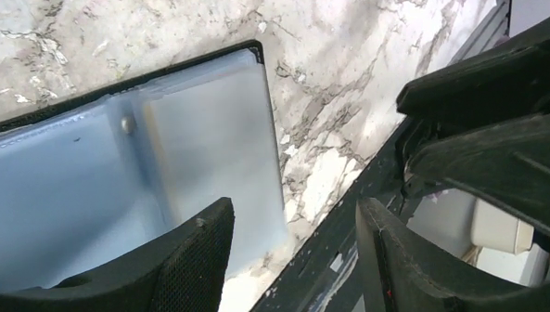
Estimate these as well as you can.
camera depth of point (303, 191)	270 mm
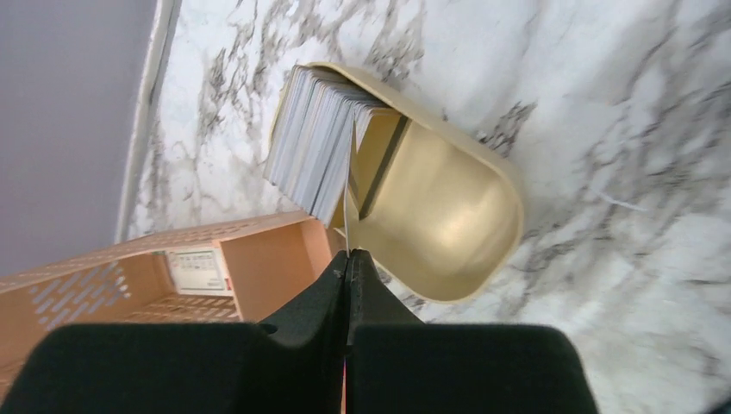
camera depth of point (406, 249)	285 mm
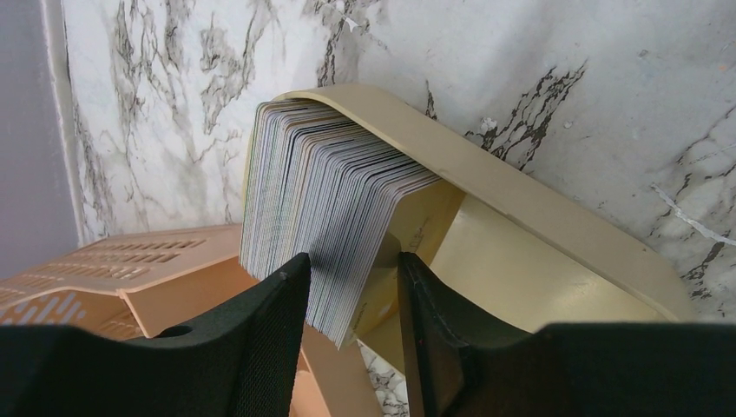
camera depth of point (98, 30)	273 mm
